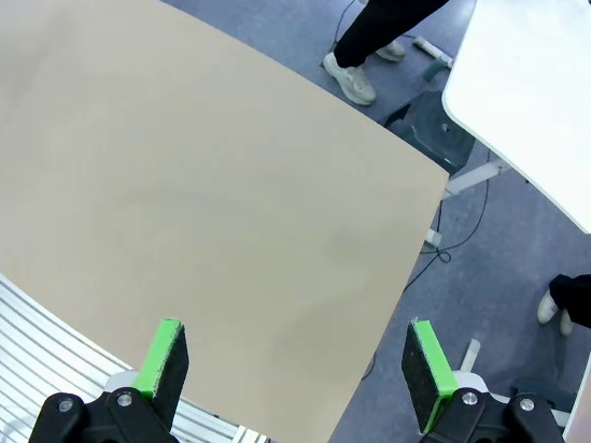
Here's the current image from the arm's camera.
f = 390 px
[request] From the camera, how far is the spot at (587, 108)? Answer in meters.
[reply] 0.954
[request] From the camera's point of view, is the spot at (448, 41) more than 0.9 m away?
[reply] yep
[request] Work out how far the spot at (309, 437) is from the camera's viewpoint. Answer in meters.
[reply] 0.592
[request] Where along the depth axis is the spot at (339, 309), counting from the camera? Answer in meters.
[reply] 0.646
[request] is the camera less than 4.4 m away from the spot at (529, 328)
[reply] yep
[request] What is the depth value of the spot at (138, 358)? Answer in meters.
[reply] 0.555
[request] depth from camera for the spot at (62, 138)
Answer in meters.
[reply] 0.586
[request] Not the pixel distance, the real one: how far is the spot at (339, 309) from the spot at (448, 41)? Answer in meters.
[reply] 2.014
